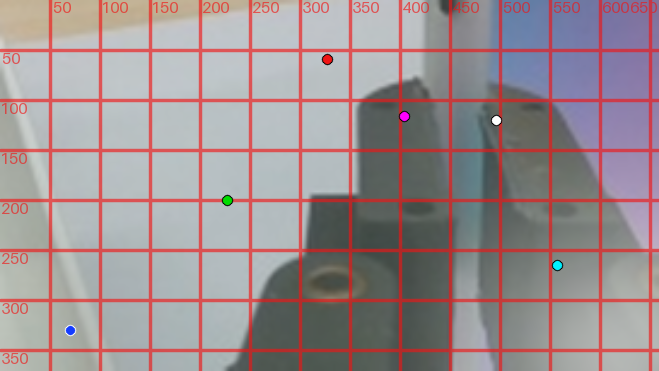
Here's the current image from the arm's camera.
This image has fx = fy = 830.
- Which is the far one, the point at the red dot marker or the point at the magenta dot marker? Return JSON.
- {"value": "point at the red dot marker"}
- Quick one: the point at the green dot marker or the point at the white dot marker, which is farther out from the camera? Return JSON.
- {"value": "point at the green dot marker"}
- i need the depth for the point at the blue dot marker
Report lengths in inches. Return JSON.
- {"value_in": 7.1}
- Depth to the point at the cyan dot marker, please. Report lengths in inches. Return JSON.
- {"value_in": 3.0}
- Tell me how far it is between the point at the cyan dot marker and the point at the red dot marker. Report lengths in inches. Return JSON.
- {"value_in": 12.9}
